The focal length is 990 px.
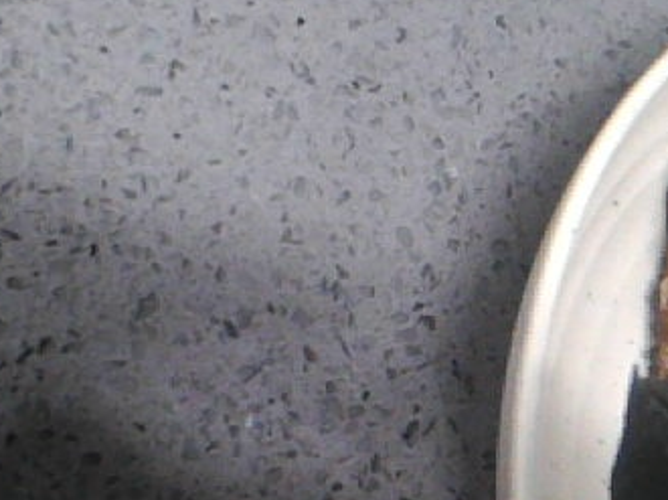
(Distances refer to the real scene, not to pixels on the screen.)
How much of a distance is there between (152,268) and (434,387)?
49mm

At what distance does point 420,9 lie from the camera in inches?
6.78

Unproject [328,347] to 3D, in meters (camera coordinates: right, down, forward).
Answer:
(-0.001, 0.015, 0.152)

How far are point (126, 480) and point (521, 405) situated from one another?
0.177 ft

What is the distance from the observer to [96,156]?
0.143 meters

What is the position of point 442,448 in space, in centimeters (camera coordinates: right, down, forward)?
(1.7, 3.1, 15.6)

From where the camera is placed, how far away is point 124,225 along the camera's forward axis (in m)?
0.143

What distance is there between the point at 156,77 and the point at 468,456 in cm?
7.6

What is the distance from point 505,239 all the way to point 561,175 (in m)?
0.018

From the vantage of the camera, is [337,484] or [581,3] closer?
[337,484]

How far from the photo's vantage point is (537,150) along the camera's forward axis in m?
0.176

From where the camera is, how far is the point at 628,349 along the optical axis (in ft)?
0.560

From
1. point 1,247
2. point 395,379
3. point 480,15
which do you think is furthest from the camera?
point 480,15

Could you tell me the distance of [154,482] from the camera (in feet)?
0.450

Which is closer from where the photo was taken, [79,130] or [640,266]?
[79,130]

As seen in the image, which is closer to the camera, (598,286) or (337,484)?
(337,484)

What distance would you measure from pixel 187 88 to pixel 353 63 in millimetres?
30

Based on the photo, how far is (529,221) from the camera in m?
0.172

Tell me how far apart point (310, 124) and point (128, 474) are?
0.061 m

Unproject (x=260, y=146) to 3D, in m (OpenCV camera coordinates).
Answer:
(-0.012, -0.016, 0.154)

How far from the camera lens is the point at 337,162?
159 mm

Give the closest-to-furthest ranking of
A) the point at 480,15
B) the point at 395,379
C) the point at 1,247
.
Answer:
1. the point at 1,247
2. the point at 395,379
3. the point at 480,15

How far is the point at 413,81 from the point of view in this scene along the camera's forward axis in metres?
0.168
